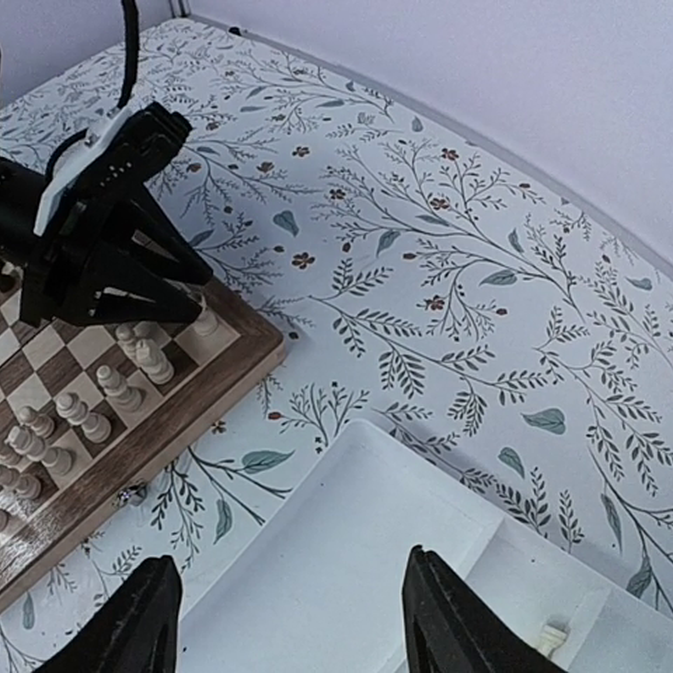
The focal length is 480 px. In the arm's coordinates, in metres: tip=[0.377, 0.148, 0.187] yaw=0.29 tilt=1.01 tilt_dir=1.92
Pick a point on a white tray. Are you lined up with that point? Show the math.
White tray: pixel (306, 602)
Spot straight below the gripper: (319, 592)
Error right in the image ≈ -0.008 m
Error up in the image ≈ -0.005 m
Image right, in the arm's axes = (cos(yaw), sin(yaw)) = (cos(0.29), sin(0.29)) = (0.958, 0.286)
Image up, in the arm's axes = (-sin(yaw), cos(yaw)) = (-0.286, 0.958)
Move = error right × image right + error up × image up = -0.008 × (0.958, 0.286) + (-0.005) × (-0.286, 0.958) = (-0.006, -0.007) m
Target = tip + move = (0.377, 0.148) + (-0.006, -0.007) = (0.371, 0.141) m
Distance to move = √((-0.006)² + (-0.007)²) = 0.009 m
Lined up (within 0.02 m)? 0.009 < 0.02, so yes
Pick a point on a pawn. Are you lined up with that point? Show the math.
Pawn: pixel (42, 419)
Spot straight below the gripper: (319, 592)
Error right in the image ≈ -0.175 m
Error up in the image ≈ 0.101 m
Image right, in the arm's axes = (cos(yaw), sin(yaw)) = (cos(0.29), sin(0.29)) = (0.958, 0.286)
Image up, in the arm's axes = (-sin(yaw), cos(yaw)) = (-0.286, 0.958)
Move = error right × image right + error up × image up = -0.175 × (0.958, 0.286) + 0.101 × (-0.286, 0.958) = (-0.197, 0.047) m
Target = tip + move = (0.377, 0.148) + (-0.197, 0.047) = (0.180, 0.195) m
Distance to move = √((-0.197)² + 0.047²) = 0.203 m
Lined up (within 0.02 m)? 0.203 ≥ 0.02, so no
